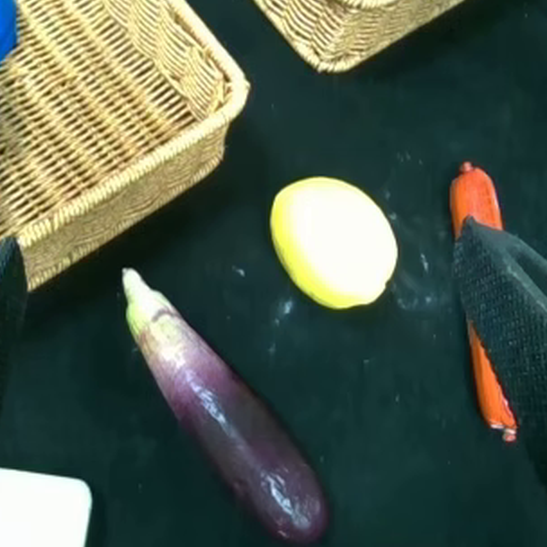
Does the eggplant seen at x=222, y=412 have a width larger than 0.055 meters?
No
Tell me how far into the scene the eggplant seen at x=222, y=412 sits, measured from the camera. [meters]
Around 0.296 meters
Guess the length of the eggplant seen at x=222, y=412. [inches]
Around 6.4 inches
